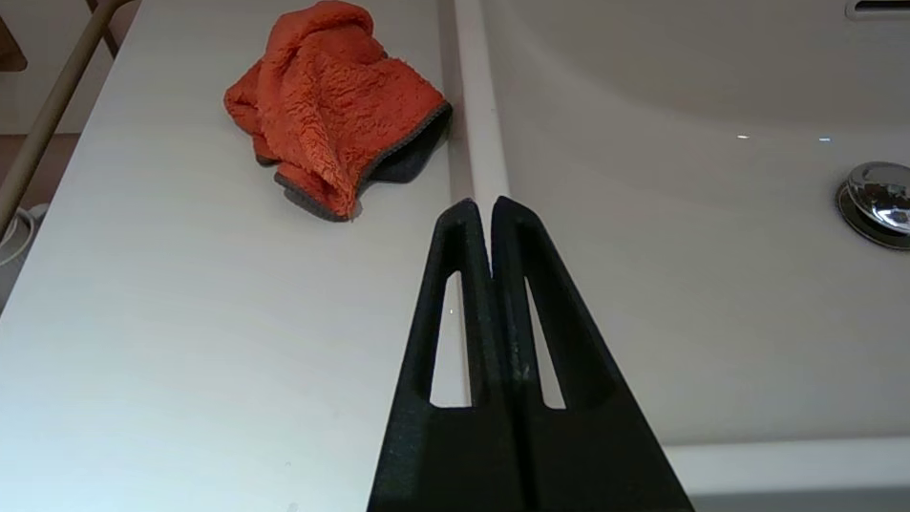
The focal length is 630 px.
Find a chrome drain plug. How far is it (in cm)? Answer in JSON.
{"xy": [894, 206], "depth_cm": 41.4}
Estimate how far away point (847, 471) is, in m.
0.200
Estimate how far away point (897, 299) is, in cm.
37.8
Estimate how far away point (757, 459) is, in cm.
20.3
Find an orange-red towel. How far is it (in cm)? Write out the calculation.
Pixel: (342, 116)
Edges: (268, 38), (397, 181)
Size in the image = sqrt((397 - 268)^2 + (181 - 38)^2) = 193 px
Actual size ≈ 10.1 cm
Distance from the camera = focal length * actual size / size in the image = 630 * 10.1 / 193 = 33.0 cm
